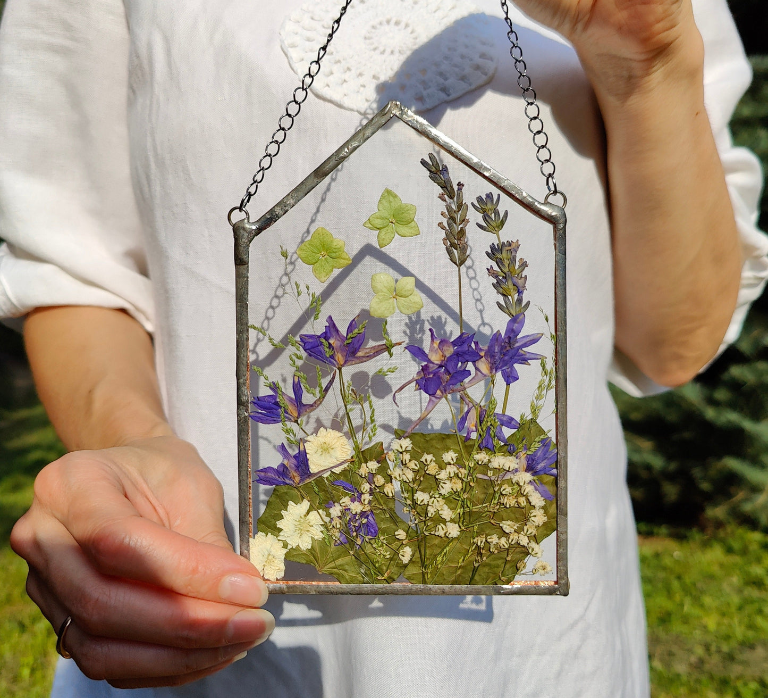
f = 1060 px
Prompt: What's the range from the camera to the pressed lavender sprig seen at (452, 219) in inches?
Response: 17.1 inches

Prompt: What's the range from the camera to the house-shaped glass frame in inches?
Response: 16.9 inches

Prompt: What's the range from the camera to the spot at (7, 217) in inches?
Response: 20.4 inches

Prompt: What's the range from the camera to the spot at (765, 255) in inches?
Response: 22.1 inches

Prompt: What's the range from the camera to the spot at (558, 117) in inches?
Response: 18.9 inches

